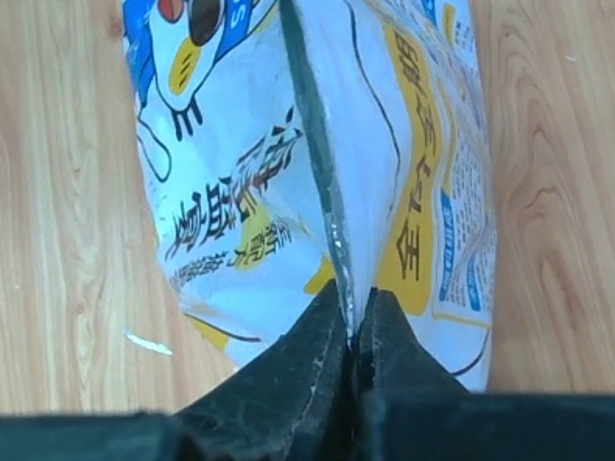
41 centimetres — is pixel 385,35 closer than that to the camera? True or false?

true

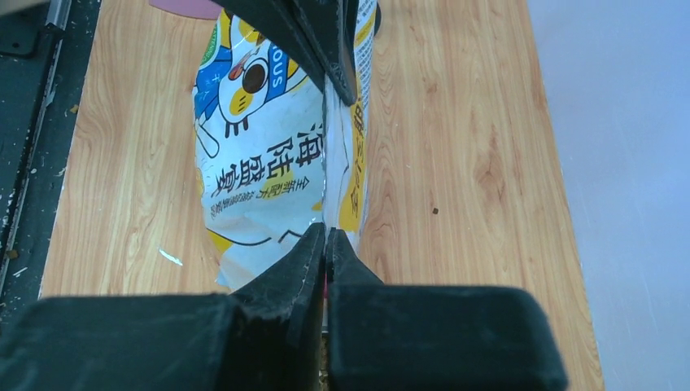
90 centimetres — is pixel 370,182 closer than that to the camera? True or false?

true

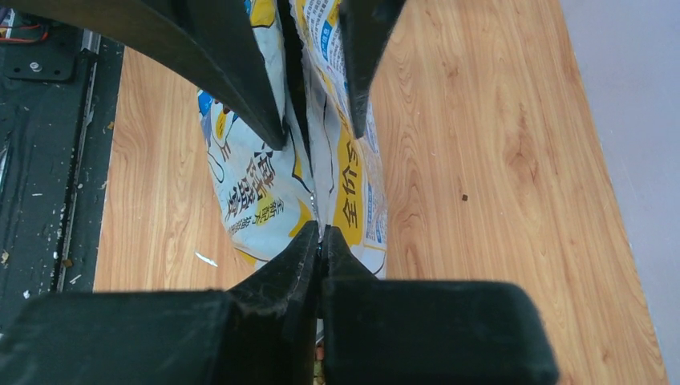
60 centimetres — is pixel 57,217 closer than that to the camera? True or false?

true

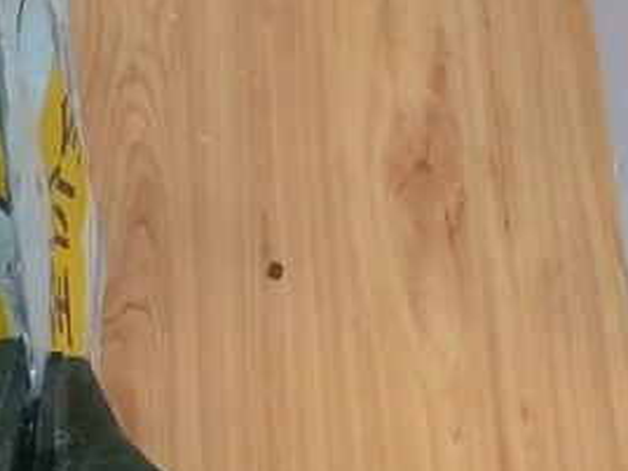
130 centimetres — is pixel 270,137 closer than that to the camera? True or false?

true

